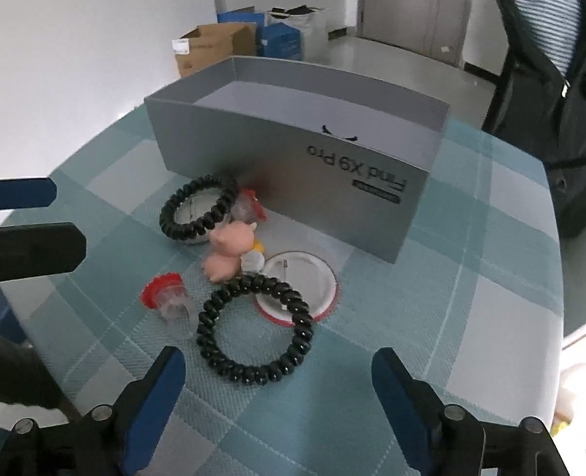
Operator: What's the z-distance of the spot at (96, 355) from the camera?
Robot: about 12.0 centimeters
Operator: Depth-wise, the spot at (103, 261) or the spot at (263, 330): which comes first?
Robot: the spot at (263, 330)
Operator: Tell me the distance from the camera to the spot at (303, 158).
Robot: about 14.1 centimeters
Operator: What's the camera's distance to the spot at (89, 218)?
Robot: about 18.5 centimeters
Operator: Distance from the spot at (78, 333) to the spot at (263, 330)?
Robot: about 10.4 centimeters
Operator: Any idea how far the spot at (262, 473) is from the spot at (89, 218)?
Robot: about 20.0 centimeters
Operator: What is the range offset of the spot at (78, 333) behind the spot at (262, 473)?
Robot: about 3.7 centimeters
